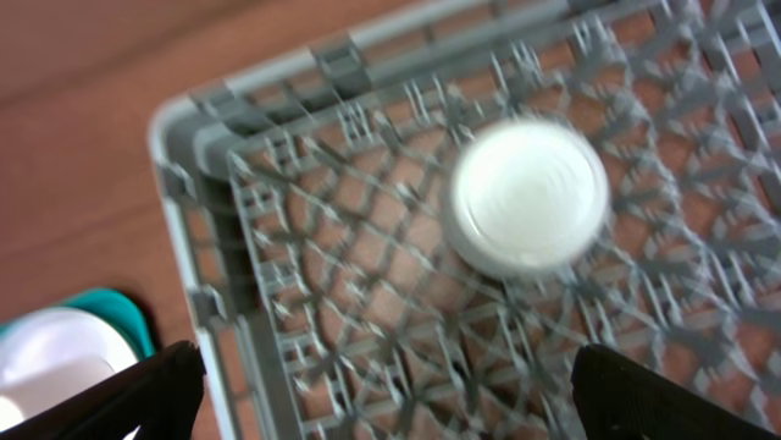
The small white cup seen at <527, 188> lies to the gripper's right.
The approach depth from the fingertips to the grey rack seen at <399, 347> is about 19.4 cm.
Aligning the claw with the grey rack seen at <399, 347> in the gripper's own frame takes 1.0 cm to the right and 17.3 cm down.
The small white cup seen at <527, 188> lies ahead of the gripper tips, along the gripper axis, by 16.7 cm.
